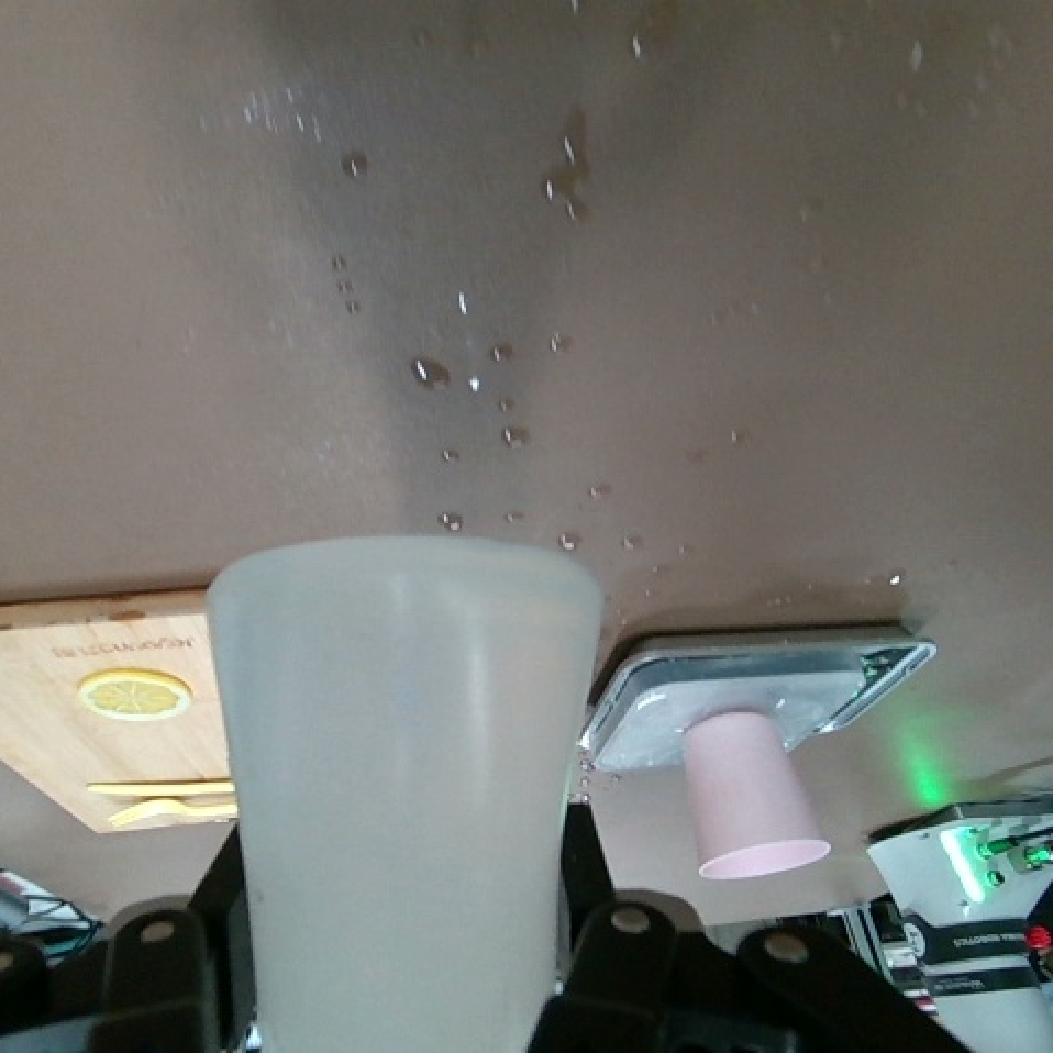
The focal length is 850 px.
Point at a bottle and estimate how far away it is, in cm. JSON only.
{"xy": [403, 772], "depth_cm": 11.2}
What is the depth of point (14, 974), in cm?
10.3
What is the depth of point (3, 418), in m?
0.307
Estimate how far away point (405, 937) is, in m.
0.111
